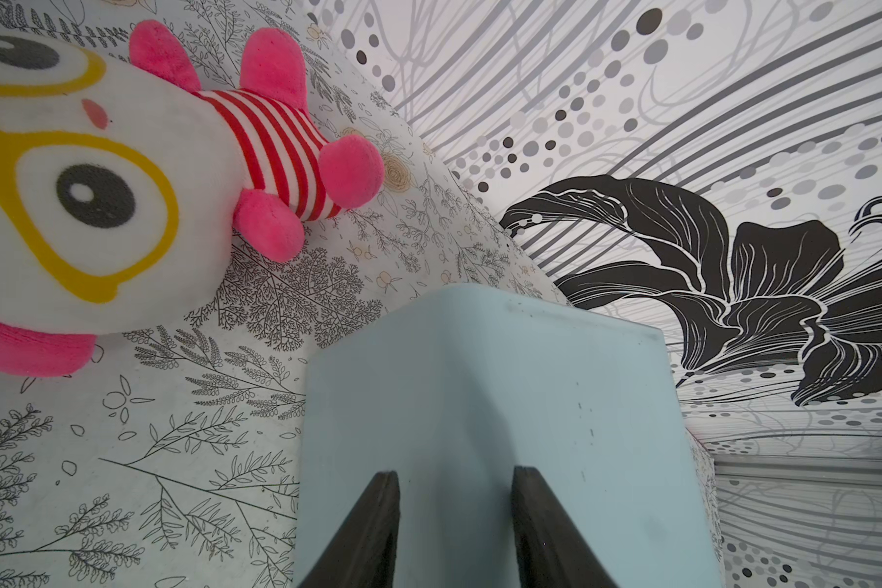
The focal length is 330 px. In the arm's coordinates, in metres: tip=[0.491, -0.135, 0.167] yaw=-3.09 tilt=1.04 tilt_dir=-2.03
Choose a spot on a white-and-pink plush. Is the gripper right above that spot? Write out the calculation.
White-and-pink plush: at (76, 177)
Spot straight below the gripper: (432, 480)
Gap right in the image ~ -0.111 m
Gap up in the image ~ 0.094 m
Image right, in the arm's axes = (cos(yaw), sin(yaw)) = (cos(-3.09), sin(-3.09)) = (-0.999, -0.052)
Image up, in the arm's axes = (-sin(yaw), cos(yaw)) = (0.052, -0.999)
Move = gap right * image right + gap up * image up = -0.111 * (-0.999, -0.052) + 0.094 * (0.052, -0.999) = (0.116, -0.088) m
New position = tip + move = (0.491, -0.135) + (0.116, -0.088) = (0.607, -0.223) m
Distance to move = sqrt(0.116**2 + (-0.088)**2) = 0.146 m
Lined up (within 0.02 m)? 0.146 >= 0.02, so no
